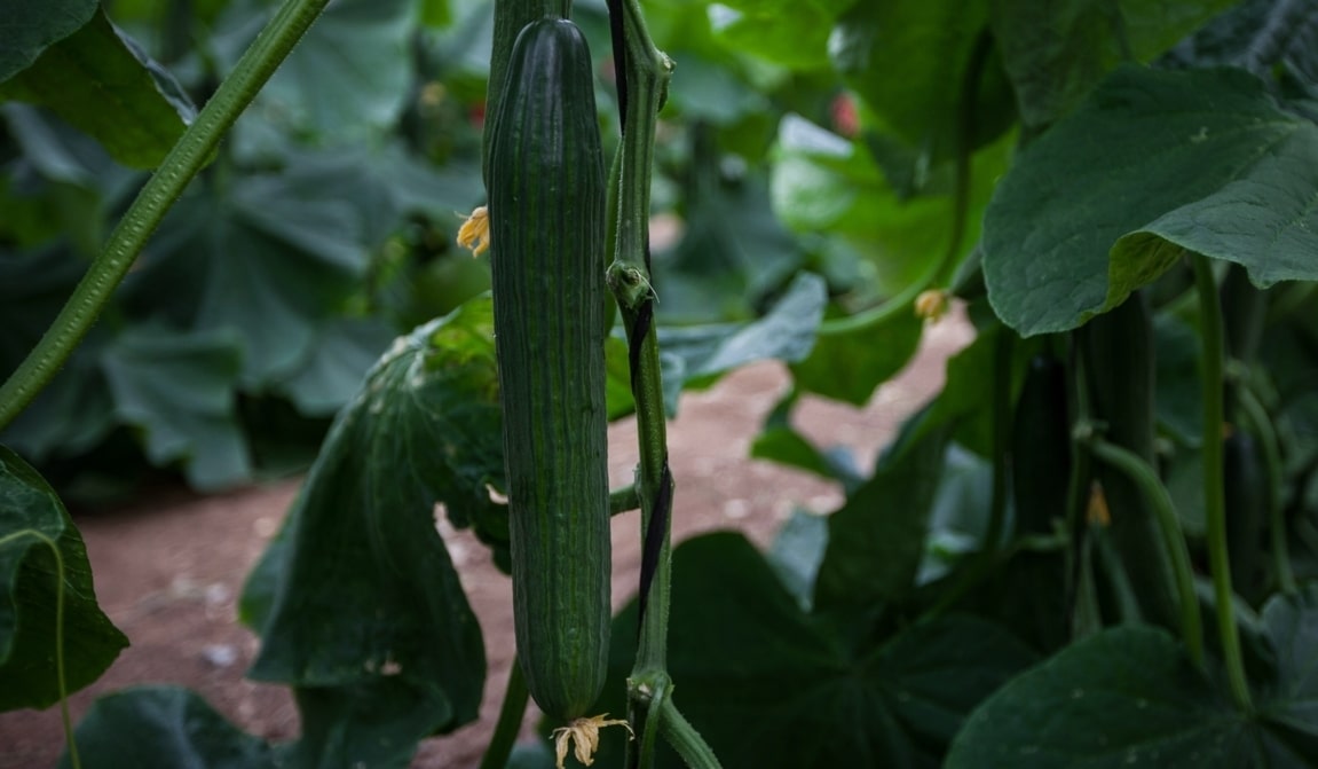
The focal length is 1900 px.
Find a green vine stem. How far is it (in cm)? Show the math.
Position in the image: (1218, 479)
Edges: (1202, 258), (1241, 708)
Size in the image = sqrt((1241 - 1202)^2 + (708 - 258)^2) = 452 px
True size ≈ 22.2 cm
Depth = focal length * true size / size in the image = 1900 * 22.2 / 452 = 93.3 cm
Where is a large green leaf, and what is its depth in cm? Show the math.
Position in the image: (387, 544)
Edges: (340, 739), (459, 307)
Size in the image = sqrt((459 - 340)^2 + (739 - 307)^2) = 448 px
True size ≈ 22.2 cm
Depth = focal length * true size / size in the image = 1900 * 22.2 / 448 = 94.2 cm
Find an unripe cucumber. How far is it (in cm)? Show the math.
Position in the image: (552, 361)
Edges: (542, 18), (563, 715)
Size in the image = sqrt((563 - 542)^2 + (715 - 18)^2) = 697 px
True size ≈ 25.9 cm
Depth = focal length * true size / size in the image = 1900 * 25.9 / 697 = 70.6 cm
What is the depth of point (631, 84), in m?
0.720
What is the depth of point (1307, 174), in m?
0.812
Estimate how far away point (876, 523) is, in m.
1.069
